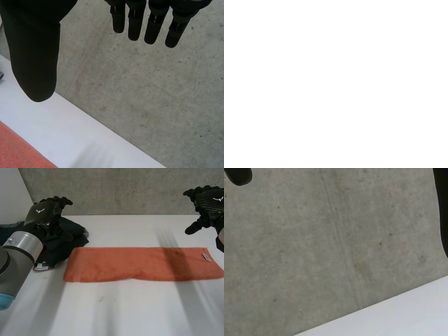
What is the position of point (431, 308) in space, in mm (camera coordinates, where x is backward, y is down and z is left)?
(-606, 126, -213)

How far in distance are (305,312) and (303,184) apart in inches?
12.71

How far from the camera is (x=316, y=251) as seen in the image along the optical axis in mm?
690

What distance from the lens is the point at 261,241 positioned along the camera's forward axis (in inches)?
25.71

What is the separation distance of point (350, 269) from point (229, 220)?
32.5cm

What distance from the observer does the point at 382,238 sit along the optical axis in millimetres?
734

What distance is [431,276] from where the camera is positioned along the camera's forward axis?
784 millimetres

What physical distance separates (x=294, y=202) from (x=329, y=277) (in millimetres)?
212

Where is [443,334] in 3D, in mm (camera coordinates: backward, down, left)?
(-488, 148, -193)

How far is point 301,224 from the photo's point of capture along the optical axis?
26.57 inches

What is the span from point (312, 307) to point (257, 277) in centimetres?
15.8

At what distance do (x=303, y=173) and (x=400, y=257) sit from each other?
1.147 feet

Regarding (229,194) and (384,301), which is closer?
(229,194)

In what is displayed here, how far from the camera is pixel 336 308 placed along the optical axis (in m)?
0.717

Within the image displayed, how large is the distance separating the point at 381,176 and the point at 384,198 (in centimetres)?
6.0

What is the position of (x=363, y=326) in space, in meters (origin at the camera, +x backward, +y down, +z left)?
(-0.622, 0.167, -0.062)

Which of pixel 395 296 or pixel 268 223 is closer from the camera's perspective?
pixel 268 223

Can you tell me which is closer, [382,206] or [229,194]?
[229,194]

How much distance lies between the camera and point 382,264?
0.741m

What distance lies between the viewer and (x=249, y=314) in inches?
26.06

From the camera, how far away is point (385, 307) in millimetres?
693
